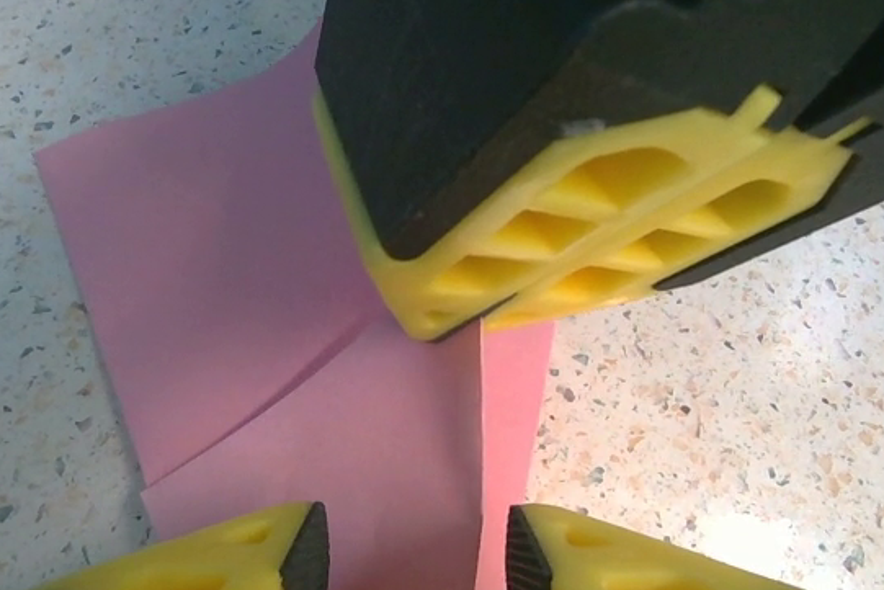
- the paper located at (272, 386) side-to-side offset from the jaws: 3 cm to the left
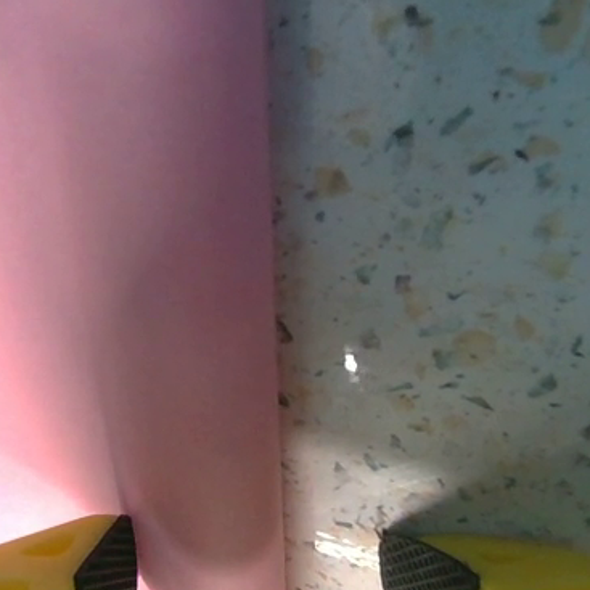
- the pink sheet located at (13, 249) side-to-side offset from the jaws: 3 cm to the left
